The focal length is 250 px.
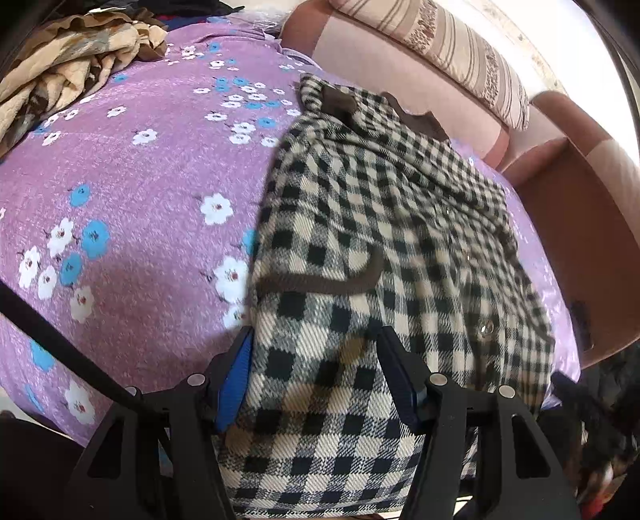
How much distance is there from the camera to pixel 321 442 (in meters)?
0.108

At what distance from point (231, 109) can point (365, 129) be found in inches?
6.04

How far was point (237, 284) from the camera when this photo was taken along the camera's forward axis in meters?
0.134

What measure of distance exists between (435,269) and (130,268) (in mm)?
215

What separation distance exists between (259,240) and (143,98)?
0.242 m

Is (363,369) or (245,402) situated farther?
(363,369)

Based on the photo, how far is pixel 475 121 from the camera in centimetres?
54.3

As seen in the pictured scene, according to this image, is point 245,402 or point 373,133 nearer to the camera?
point 245,402

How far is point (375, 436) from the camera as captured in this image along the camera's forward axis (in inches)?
4.61

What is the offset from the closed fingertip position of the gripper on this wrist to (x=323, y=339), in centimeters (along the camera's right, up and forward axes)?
(0.3, -0.1, -1.2)

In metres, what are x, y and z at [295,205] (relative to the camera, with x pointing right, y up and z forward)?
(-0.015, 0.040, 0.156)

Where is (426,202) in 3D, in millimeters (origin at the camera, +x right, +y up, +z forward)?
(127, 76, 265)

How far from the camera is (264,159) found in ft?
0.646

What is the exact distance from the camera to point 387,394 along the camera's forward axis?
0.129 metres

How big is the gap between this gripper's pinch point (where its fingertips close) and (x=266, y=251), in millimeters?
53

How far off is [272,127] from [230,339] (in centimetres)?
21.6

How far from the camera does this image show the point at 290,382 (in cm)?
10.7

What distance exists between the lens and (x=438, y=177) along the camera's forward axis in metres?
0.283

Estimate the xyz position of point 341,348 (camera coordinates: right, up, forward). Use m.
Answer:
(0.012, -0.042, 0.123)

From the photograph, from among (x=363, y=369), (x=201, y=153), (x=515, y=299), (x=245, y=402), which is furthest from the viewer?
(x=515, y=299)

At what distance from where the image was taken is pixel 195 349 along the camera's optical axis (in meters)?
0.108

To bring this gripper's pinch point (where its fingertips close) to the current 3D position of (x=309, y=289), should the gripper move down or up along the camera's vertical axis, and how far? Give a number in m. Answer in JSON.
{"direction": "up", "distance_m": 0.023}

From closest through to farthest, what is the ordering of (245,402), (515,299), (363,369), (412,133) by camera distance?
(245,402), (363,369), (515,299), (412,133)

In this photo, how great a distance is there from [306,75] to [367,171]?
212 mm

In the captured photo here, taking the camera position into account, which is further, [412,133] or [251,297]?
[412,133]

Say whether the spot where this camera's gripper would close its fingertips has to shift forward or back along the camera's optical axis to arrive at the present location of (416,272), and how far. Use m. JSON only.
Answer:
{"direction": "forward", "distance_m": 0.060}

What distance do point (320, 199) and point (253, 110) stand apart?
164 millimetres
